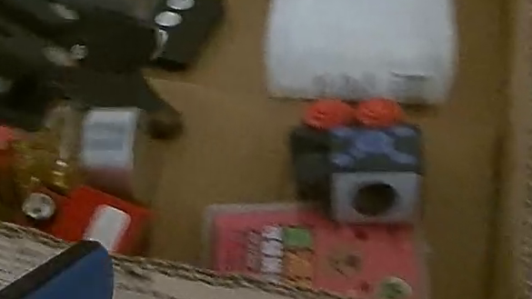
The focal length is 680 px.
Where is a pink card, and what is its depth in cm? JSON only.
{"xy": [320, 245], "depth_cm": 25.7}
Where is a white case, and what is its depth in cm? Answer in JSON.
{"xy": [361, 36], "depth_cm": 29.2}
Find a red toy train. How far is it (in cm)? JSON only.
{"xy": [88, 214], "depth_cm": 22.3}
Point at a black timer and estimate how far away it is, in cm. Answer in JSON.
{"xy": [184, 23], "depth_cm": 34.1}
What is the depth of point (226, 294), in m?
0.191
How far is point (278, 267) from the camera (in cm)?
25.1
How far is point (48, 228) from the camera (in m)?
0.219
